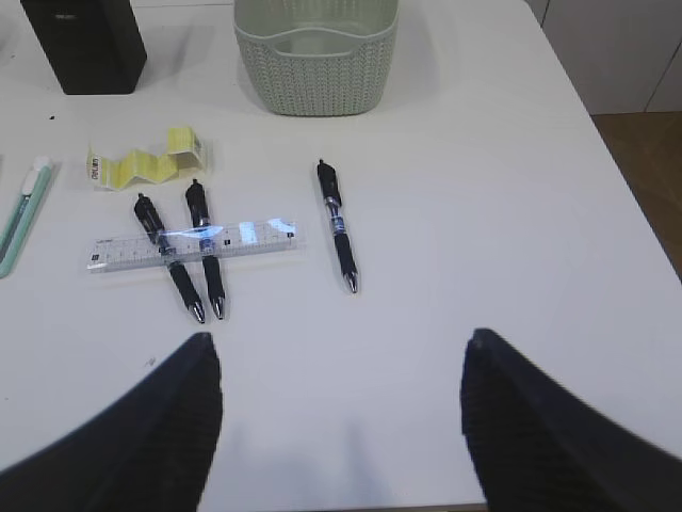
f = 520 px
[request] In this image, is the crumpled yellow paper at (144,162) less than 30 cm from the tips of the fingers?
[reply] No.
